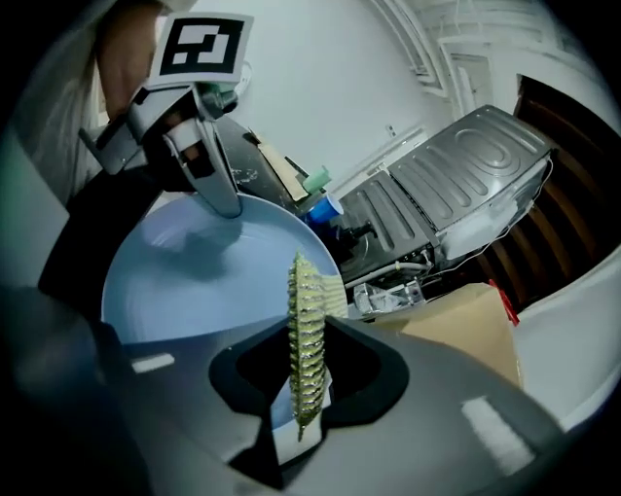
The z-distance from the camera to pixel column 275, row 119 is 1.416 meters.
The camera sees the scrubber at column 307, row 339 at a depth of 0.074 meters.
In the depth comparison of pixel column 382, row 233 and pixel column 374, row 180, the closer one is pixel column 382, row 233.
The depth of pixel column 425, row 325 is 0.217 meters.
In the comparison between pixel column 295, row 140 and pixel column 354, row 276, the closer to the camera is pixel column 354, row 276.
